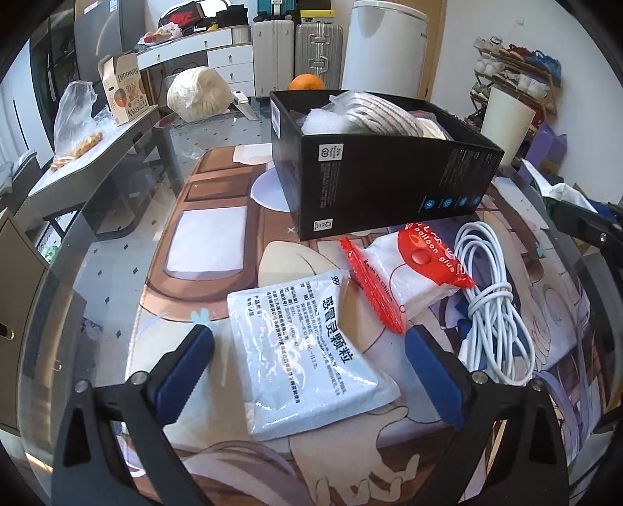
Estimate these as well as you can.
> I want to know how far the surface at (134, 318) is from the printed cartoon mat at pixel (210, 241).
It's about 3.0in.
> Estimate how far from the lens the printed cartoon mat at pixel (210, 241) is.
Approximately 6.2in.
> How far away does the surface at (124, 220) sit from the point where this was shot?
It's 7.0in away.
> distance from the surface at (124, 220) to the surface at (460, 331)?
Estimated: 11.4in.
